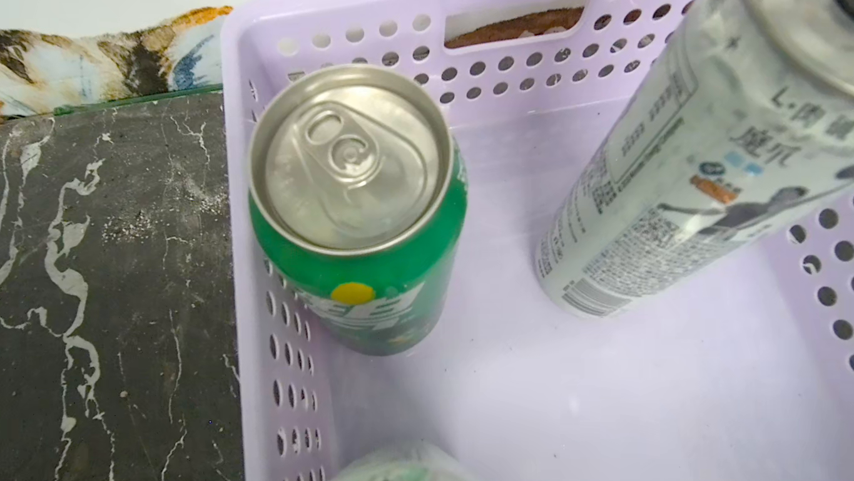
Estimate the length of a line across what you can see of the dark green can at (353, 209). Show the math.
Actual span ≈ 5.7 cm
Edge pixels: (250, 208), (465, 211)
Apparent span = √((465 − 250)² + (211 − 208)²) = 215 px
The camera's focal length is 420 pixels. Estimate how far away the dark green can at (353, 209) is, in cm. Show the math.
Depth = focal length × actual span ÷ apparent span = 420 × 5.7 ÷ 215 = 11.1 cm
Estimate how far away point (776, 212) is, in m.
0.106
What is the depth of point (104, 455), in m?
0.198
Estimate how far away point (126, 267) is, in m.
0.226
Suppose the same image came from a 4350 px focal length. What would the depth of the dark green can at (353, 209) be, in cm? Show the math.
Depth = focal length × actual span ÷ apparent span = 4350 × 5.7 ÷ 215 = 115.3 cm
